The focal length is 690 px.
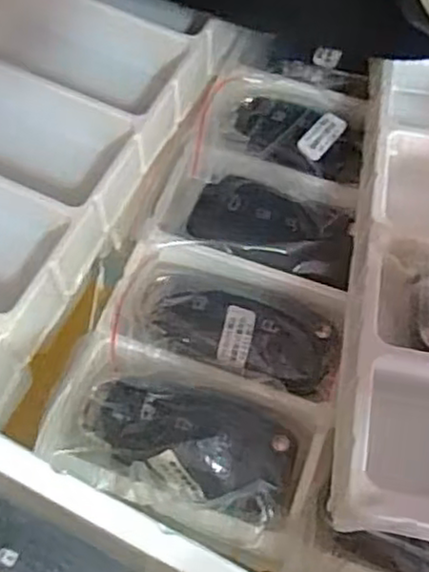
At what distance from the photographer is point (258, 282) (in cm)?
26.4

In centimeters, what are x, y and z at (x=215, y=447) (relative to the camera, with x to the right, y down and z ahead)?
(0.1, 5.3, 22.4)

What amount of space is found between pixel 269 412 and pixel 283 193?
0.293ft

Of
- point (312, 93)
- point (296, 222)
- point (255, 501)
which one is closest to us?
point (255, 501)

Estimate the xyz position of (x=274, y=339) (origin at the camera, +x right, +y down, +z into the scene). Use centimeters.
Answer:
(2.2, 2.0, 24.8)

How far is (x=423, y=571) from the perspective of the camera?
0.655 feet

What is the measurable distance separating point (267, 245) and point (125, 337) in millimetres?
67

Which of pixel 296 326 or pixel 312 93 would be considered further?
pixel 312 93

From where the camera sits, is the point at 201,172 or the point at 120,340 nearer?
the point at 120,340

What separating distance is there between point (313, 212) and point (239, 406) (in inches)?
3.28

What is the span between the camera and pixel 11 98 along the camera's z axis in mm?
278

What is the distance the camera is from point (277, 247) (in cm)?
26.8

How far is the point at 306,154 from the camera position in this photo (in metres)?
0.281

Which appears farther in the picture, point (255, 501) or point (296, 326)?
point (296, 326)

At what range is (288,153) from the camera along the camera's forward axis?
282 millimetres

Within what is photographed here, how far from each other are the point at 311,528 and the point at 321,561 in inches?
0.42

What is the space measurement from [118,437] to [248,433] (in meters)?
0.043

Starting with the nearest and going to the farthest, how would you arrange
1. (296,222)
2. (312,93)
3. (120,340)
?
(120,340) < (296,222) < (312,93)

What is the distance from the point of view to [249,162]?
11.07 inches

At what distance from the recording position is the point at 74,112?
0.911ft

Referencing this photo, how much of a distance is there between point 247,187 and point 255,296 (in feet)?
0.155

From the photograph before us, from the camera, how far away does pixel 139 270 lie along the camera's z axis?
263mm

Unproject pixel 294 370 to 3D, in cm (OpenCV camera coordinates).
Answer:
(2.8, 3.0, 24.3)
